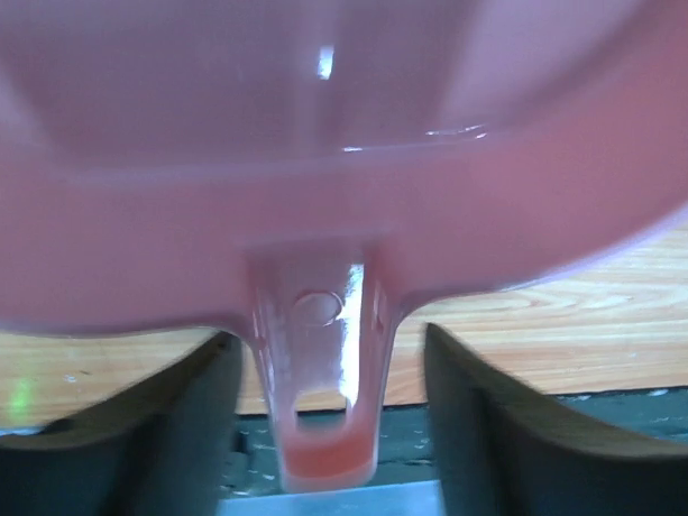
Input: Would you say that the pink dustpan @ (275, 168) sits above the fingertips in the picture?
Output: yes
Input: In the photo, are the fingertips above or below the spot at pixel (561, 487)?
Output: above
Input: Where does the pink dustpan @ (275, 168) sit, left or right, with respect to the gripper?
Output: left
